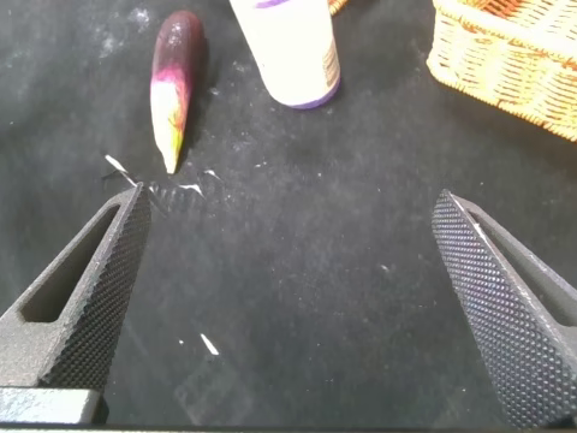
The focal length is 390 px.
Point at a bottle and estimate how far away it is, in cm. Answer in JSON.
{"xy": [284, 24], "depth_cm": 25.8}
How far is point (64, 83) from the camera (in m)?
0.47
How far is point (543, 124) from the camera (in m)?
0.26
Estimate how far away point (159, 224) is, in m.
0.34
